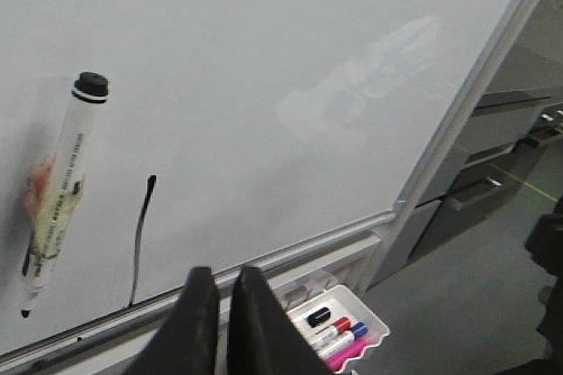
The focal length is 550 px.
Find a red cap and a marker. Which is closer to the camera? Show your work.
Red cap: pixel (343, 323), depth ≈ 67.9 cm
Marker: pixel (61, 197), depth ≈ 25.4 cm
Depths: 25.4 < 67.9
Answer: marker
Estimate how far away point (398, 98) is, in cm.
51.3
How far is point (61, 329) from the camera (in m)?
0.350
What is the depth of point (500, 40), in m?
0.597
